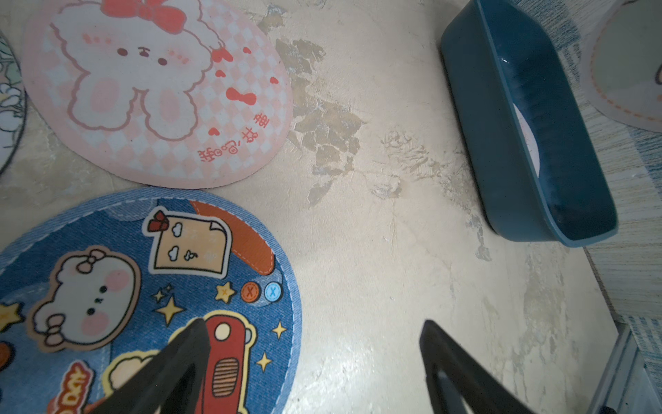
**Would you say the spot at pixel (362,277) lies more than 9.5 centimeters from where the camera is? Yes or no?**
yes

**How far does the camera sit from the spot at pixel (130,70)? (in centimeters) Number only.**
16.4

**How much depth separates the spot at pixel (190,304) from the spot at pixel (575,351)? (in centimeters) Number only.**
19.1

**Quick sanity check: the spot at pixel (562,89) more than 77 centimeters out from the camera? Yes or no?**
no

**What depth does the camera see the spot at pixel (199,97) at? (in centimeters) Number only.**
18.1

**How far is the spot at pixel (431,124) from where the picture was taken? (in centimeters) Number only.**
31.4

